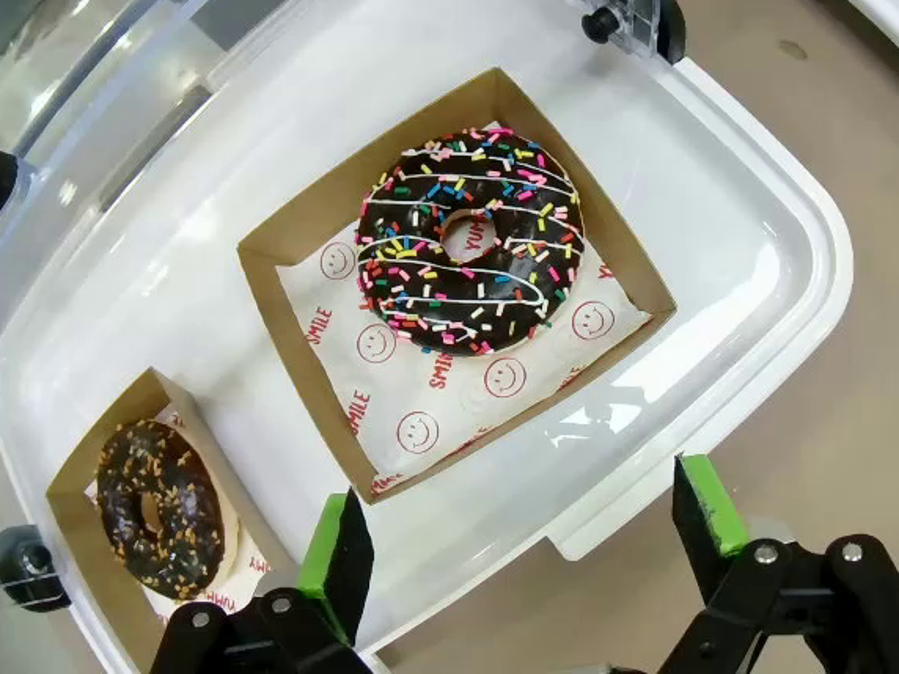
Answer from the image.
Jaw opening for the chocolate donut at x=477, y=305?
3.5 inches wide.

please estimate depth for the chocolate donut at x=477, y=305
Approximately 8.2 inches.

